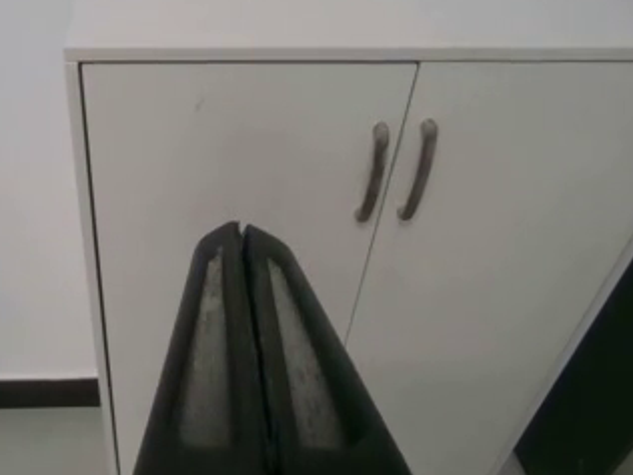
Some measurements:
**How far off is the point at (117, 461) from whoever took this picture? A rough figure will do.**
Around 841 mm.

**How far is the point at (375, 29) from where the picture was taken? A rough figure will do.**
It's about 587 mm away.

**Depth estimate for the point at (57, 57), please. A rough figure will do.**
Close to 777 mm.

